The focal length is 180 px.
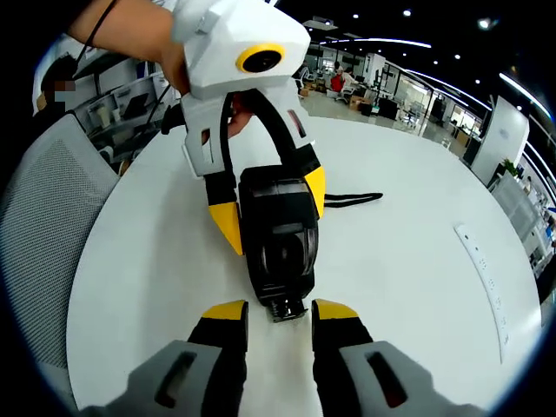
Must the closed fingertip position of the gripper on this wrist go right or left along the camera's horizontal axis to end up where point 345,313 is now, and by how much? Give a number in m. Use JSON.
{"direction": "right", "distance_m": 0.029}

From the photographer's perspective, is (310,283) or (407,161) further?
(407,161)

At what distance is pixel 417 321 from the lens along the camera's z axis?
0.118 meters

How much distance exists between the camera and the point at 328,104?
3704 millimetres

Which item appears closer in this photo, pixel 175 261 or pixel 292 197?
pixel 292 197

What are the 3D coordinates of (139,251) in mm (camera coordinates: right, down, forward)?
(-151, 38, 151)

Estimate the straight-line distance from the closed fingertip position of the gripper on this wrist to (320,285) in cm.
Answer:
3.7

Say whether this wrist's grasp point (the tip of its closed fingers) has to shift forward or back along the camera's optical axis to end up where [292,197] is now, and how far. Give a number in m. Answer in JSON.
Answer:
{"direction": "back", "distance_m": 0.025}

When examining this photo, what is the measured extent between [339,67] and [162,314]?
6.352 metres

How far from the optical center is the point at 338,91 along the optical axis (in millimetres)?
3938

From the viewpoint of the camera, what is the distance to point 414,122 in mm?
3700

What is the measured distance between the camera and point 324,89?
4445 mm

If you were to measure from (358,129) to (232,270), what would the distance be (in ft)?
1.645

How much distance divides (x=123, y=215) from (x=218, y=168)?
0.182 m

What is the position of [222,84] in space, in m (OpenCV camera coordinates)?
(-0.036, -0.081, 0.089)

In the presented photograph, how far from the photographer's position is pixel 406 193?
0.833ft

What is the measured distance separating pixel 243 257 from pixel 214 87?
139 millimetres

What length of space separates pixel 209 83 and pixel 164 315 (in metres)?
0.174

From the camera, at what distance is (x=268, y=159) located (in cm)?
28.3

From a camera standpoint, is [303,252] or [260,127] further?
[260,127]

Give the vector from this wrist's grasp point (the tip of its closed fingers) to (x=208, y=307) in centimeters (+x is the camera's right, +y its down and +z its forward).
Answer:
(-6.2, 1.2, 0.2)

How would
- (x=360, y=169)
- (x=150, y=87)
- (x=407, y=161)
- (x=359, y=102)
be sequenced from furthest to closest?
(x=359, y=102) → (x=150, y=87) → (x=407, y=161) → (x=360, y=169)

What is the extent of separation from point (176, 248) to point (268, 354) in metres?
0.129

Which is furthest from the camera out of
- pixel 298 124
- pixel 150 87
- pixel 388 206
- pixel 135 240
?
pixel 150 87

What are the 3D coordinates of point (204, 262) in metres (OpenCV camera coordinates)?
(-0.070, 0.043, 0.154)

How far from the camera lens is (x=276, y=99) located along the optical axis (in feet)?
0.399

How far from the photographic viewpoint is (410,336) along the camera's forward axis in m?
0.109
